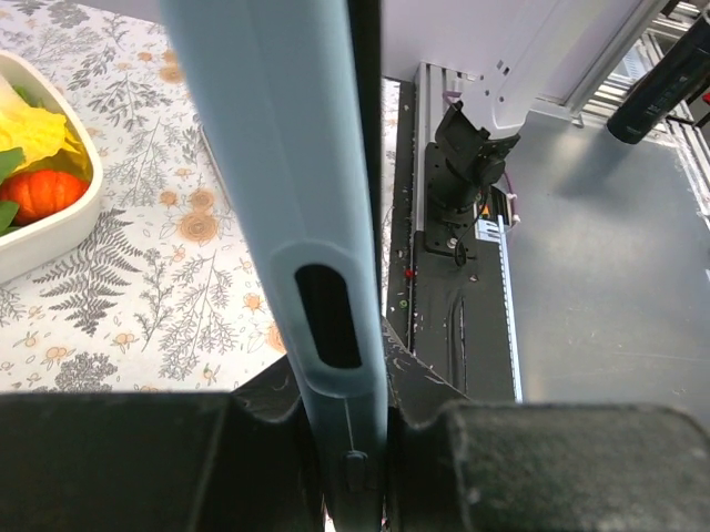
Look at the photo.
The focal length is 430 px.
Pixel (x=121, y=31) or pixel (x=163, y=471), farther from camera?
It's pixel (x=121, y=31).

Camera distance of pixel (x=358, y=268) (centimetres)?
Maybe 5.5 centimeters.

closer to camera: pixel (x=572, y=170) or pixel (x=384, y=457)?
It's pixel (x=384, y=457).

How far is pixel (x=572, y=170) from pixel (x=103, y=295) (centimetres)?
That's roughly 70.1 centimeters.

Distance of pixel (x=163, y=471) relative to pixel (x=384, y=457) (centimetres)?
6.1 centimeters

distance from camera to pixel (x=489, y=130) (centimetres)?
Its depth is about 46.6 centimeters.

